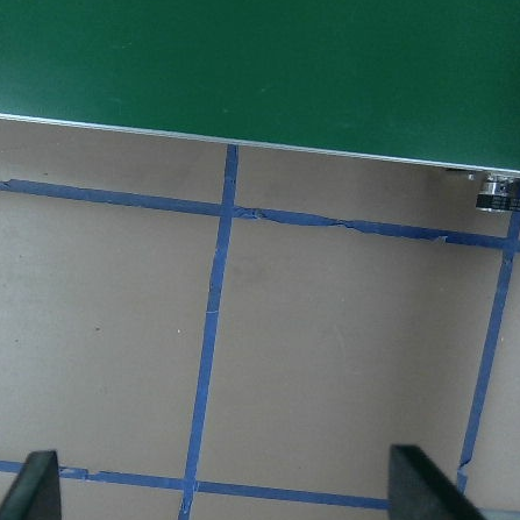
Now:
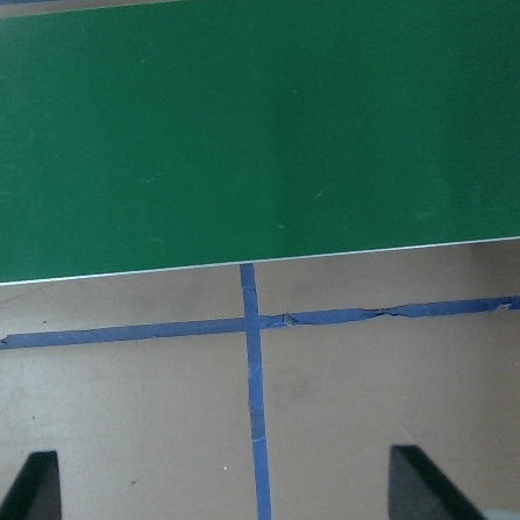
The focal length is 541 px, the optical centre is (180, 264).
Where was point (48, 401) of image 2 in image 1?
[36, 245]
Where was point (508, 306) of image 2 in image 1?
[445, 238]
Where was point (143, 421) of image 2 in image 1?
[116, 278]
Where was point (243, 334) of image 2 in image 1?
[217, 218]
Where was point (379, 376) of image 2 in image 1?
[325, 277]
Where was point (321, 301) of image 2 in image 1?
[289, 203]
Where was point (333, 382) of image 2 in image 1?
[285, 274]
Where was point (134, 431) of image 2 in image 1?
[106, 284]
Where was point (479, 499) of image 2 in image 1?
[386, 397]
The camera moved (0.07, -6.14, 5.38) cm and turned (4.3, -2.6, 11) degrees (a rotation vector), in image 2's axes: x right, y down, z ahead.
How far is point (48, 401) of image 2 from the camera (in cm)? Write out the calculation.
Match in image 1: (36, 245)
Lens distortion: small
With the camera's turn undone = (36, 245) rotated by (-4.3, 2.6, -11) degrees = (64, 311)
Shift in y = 311 − 401 = -90 px
Pixels from centre = 311 − 264 = 47 px
Depth = (focal length × move down − pixels from centre × move ahead) / shift = (541 × (-6.14) − 47 × 5.38) / (-90) = (-3321.74 − 252.86) / (-90) = -3574.6 / (-90) = 39.7 cm
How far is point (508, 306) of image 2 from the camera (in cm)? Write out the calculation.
Match in image 1: (445, 238)
Lens distortion: small
With the camera's turn undone = (445, 238) rotated by (-4.3, 2.6, -11) degrees = (469, 225)
Shift in y = 225 − 306 = -81 px
Pixels from centre = 225 − 264 = -39 px
Depth = (focal length × move down − pixels from centre × move ahead) / shift = (541 × (-6.14) − (-39) × 5.38) / (-81) = (-3321.74 − (-209.82)) / (-81) = -3111.92 / (-81) = 38.4 cm
